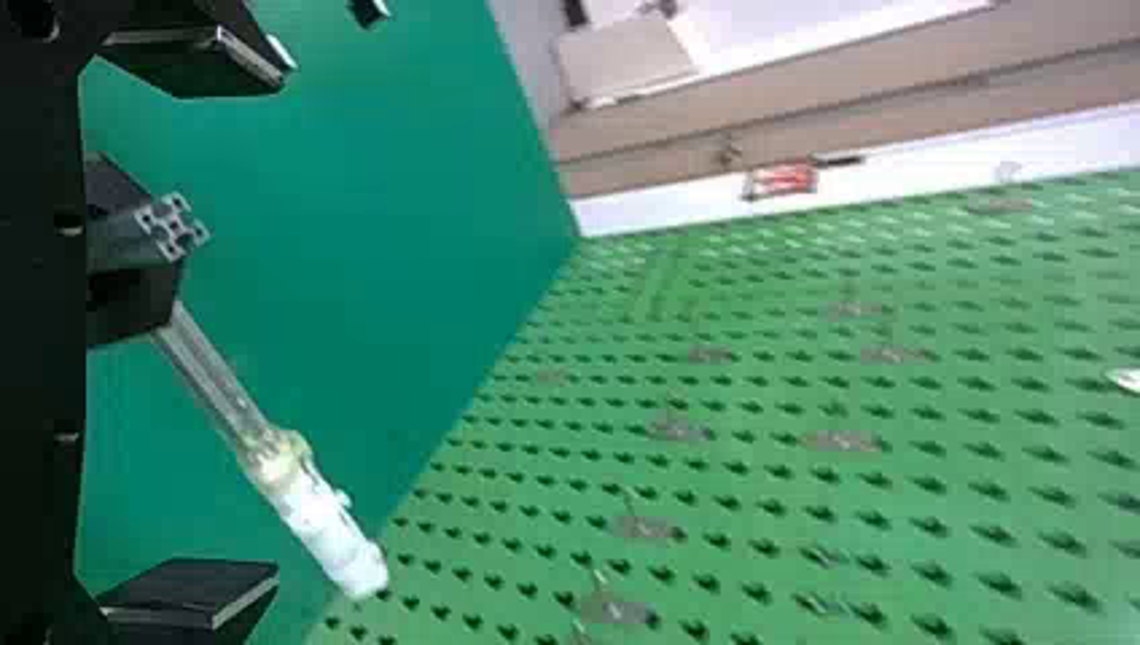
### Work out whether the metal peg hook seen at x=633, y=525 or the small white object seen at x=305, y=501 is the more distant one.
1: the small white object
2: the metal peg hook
2

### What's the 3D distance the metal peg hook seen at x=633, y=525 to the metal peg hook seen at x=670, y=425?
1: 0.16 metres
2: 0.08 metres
1

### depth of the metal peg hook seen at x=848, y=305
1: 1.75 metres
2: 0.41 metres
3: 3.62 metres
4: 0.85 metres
4

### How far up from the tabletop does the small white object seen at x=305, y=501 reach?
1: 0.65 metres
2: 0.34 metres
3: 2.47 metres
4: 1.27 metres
2

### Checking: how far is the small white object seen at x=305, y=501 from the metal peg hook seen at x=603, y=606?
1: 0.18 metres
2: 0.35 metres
2

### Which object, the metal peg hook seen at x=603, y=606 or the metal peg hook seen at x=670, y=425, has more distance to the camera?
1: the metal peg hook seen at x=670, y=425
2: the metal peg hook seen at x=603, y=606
1

